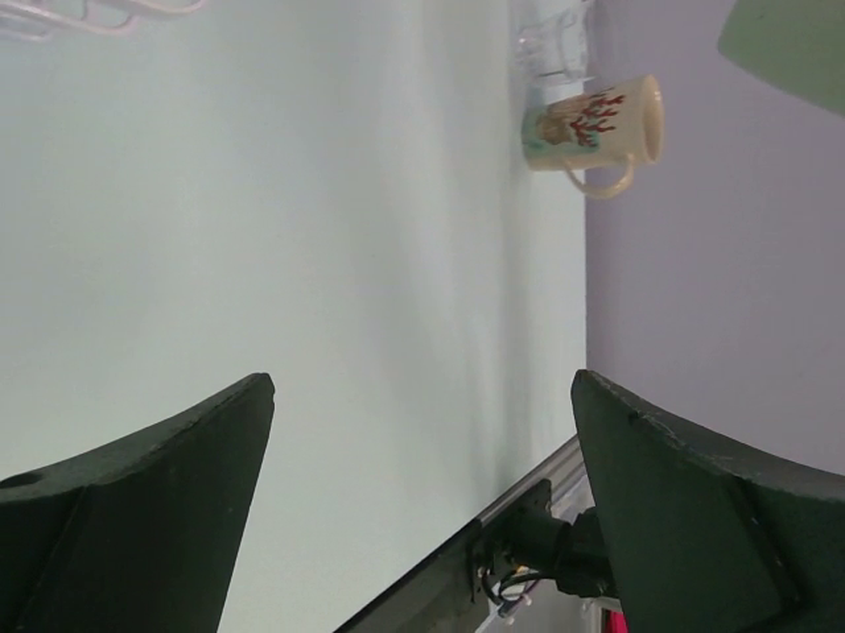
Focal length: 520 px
the white mug located at (x=605, y=128) width estimate: 6.1 in
the white mug located at (x=605, y=128) observed depth: 21.8 in
